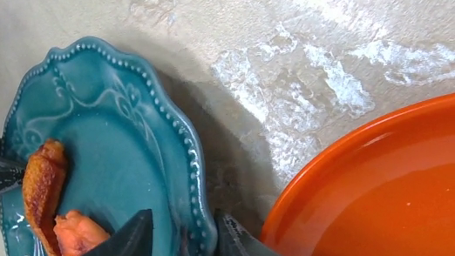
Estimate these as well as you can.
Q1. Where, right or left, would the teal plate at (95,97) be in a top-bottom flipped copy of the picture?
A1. Left.

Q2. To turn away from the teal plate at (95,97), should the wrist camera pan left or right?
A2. Right.

